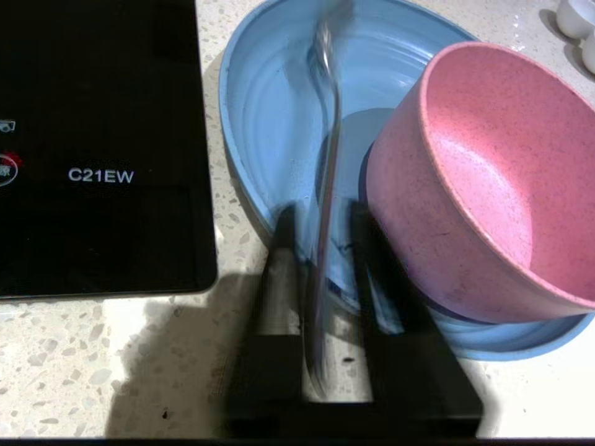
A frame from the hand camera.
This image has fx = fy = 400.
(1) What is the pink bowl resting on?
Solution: The pink bowl is resting on the blue plate.
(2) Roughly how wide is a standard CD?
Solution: A standard CD is about 12 centimetres across.
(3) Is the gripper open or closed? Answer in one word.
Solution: Open
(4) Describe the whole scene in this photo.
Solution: A pink bowl sits tilted on a blue plate on a pale speckled countertop, with a thin metal utensil reaching across the plate. To the left is a flat black panel with white lettering, and dark gripper fingers are blurred at the bottom. Part of a white object shows in the top right corner.
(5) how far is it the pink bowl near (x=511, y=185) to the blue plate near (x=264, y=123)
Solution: Around 13.5 cm
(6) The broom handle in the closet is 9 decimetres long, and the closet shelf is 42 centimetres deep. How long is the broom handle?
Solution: The broom handle is 9 decimetres long.
